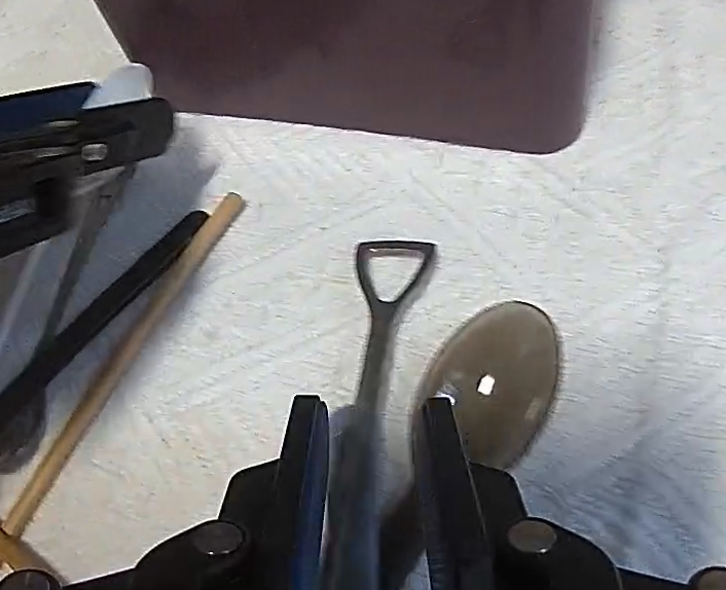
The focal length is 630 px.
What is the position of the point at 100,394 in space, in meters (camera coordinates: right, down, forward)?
(-0.082, 0.032, 0.184)

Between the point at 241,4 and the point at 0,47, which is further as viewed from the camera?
the point at 0,47

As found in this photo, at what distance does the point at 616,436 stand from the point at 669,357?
2.7cm

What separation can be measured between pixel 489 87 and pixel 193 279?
112 mm

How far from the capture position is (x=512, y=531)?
81mm

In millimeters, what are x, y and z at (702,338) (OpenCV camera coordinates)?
(92, 13, 155)

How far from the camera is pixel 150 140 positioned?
0.609 ft

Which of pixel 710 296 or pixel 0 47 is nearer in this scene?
pixel 710 296

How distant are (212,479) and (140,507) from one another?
24 mm

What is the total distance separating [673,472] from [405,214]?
0.111 metres

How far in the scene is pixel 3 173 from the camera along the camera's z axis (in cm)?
11.0

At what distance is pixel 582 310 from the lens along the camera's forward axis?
0.167 m

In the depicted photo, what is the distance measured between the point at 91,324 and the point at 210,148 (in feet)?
0.269

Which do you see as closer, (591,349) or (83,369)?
(591,349)

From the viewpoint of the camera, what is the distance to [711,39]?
0.210 metres

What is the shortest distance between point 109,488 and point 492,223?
13.9cm

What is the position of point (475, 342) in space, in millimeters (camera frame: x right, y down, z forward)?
(28, 12, 156)

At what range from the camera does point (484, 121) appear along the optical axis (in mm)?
193

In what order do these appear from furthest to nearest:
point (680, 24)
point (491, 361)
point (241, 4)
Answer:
point (680, 24), point (241, 4), point (491, 361)

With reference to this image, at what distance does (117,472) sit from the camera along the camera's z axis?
171 mm

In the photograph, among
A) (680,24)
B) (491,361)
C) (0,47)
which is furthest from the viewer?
(0,47)

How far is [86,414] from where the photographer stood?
181 mm

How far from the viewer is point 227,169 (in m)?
0.224
